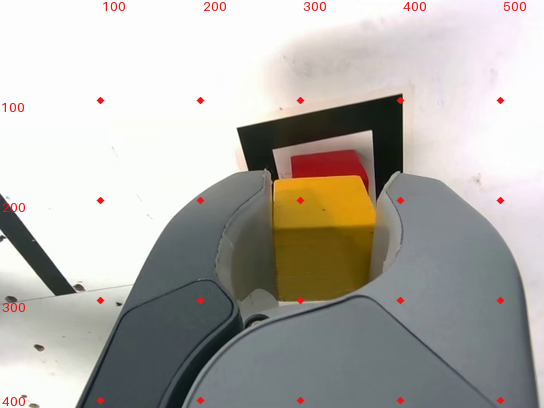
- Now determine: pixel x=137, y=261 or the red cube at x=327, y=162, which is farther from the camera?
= pixel x=137, y=261
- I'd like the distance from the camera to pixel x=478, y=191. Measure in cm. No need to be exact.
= 22
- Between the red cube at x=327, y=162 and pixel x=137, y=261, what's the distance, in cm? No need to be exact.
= 16
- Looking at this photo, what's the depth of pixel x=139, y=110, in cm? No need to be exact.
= 19
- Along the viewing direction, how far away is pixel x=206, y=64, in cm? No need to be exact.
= 18
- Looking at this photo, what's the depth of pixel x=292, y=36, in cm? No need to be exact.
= 17
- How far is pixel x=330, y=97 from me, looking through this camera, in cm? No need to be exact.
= 19
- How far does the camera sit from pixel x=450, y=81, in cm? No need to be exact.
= 18
